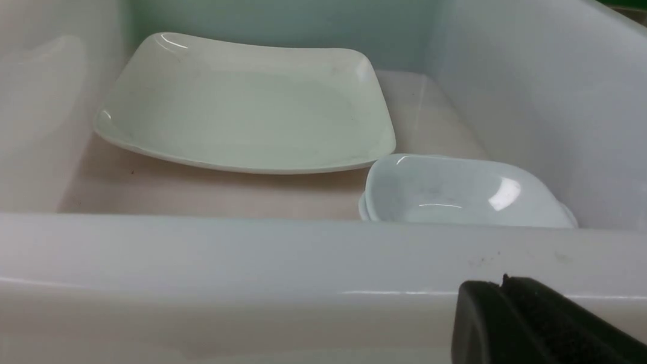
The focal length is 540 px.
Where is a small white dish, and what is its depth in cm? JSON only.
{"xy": [423, 189], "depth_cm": 38.8}
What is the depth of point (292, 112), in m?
0.500
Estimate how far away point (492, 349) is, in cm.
9.1
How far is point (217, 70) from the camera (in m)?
0.561
